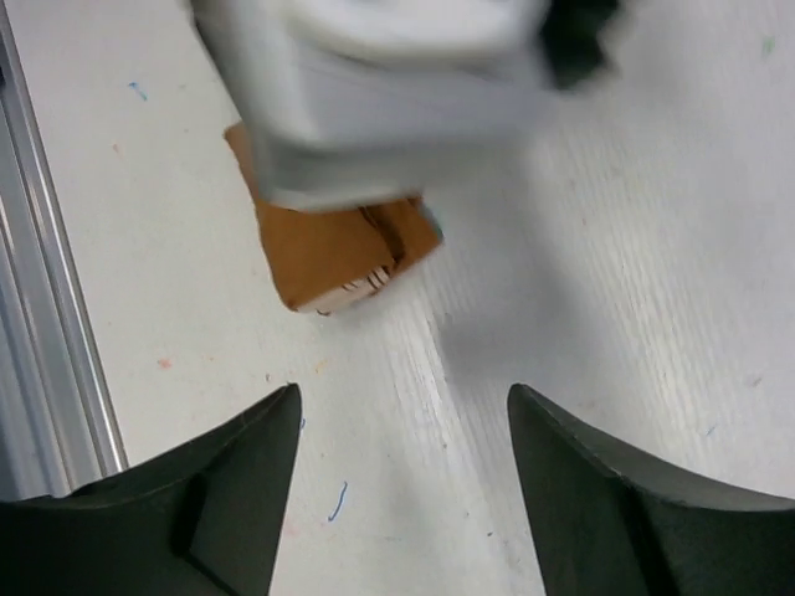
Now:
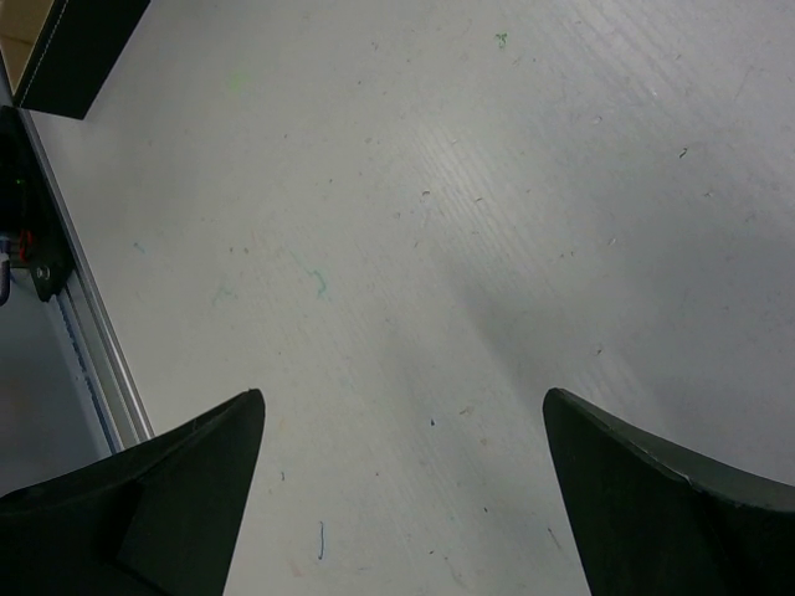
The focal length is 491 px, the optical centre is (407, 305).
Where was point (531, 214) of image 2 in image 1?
[737, 227]
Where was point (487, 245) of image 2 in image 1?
[675, 243]
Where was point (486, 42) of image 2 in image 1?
[751, 32]
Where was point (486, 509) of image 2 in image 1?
hidden
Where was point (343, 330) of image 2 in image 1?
[451, 282]
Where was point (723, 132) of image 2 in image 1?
out of view
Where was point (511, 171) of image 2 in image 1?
[730, 178]
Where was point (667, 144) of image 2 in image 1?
out of view
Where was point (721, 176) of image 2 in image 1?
out of view
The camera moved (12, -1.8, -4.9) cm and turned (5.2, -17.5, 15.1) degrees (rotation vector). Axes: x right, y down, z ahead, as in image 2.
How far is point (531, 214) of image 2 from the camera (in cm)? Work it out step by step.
In image 1: (737, 227)
Lens distortion: small
Corrected for the turn = (737, 227) rotated by (-5.2, 17.5, -15.1) degrees = (967, 125)
Shift in x = 967 − 531 = 436 px
Pixels from centre = 967 − 407 = 560 px
Depth = (focal length × move right − pixels from centre × move ahead) ÷ shift = (491 × 12 − 560 × (-4.9)) ÷ 436 = (5892 − (-2744)) ÷ 436 = 8636 ÷ 436 = 19.8 cm
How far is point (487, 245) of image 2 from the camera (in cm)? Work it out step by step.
In image 1: (675, 243)
Lens distortion: small
Corrected for the turn = (675, 243) rotated by (-5.2, 17.5, -15.1) degrees = (880, 172)
Shift in x = 880 − 487 = 393 px
Pixels from centre = 880 − 407 = 473 px
Depth = (focal length × move right − pixels from centre × move ahead) ÷ shift = (491 × 12 − 473 × (-4.9)) ÷ 393 = (5892 − (-2317.7)) ÷ 393 = 8209.7 ÷ 393 = 20.9 cm
